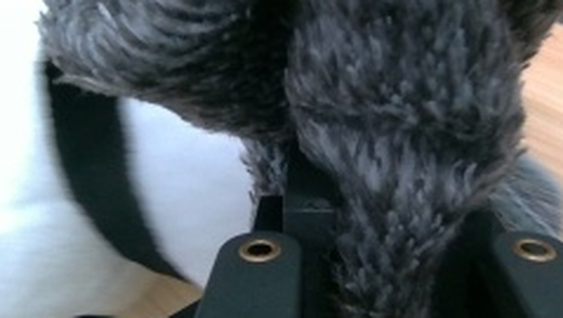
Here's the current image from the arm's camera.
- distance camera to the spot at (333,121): 8 centimetres
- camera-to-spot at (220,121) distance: 9 centimetres
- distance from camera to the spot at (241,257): 7 centimetres
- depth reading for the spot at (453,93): 7 centimetres
